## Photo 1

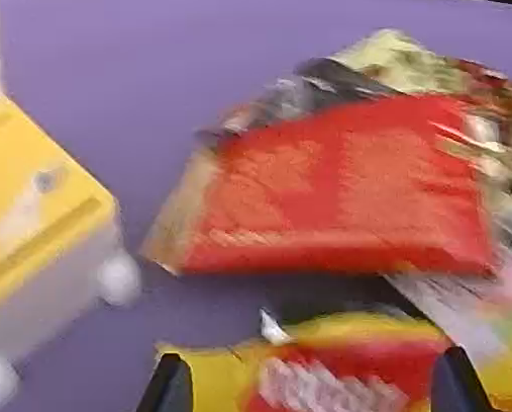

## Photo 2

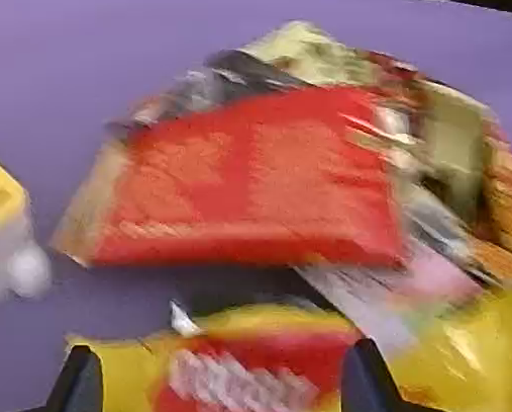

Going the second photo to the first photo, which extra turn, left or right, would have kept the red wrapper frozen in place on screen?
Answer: right
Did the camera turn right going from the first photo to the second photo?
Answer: yes
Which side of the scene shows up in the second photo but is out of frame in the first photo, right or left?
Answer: right
